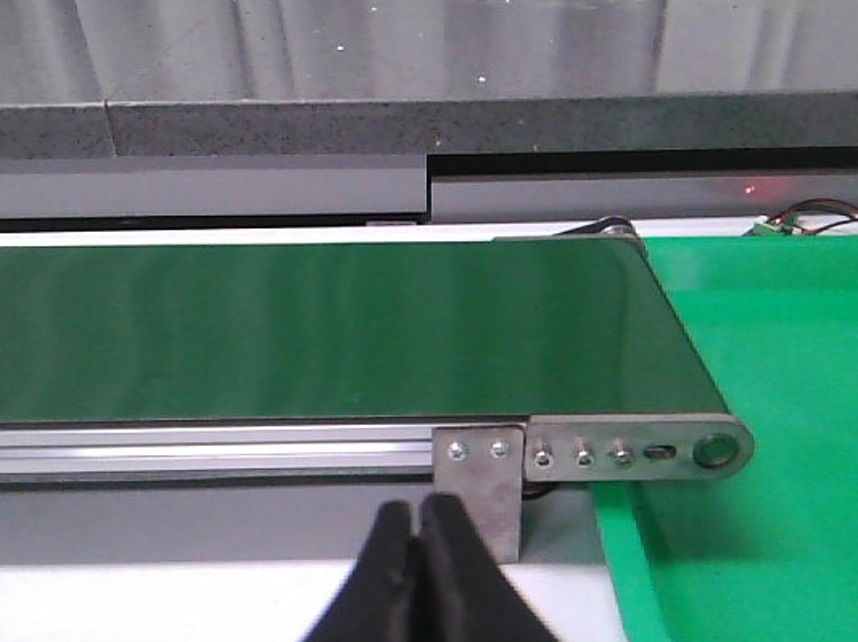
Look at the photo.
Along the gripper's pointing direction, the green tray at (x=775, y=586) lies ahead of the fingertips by 0.156 m.
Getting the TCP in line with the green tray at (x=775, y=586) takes 0.134 m right and 0.123 m down.
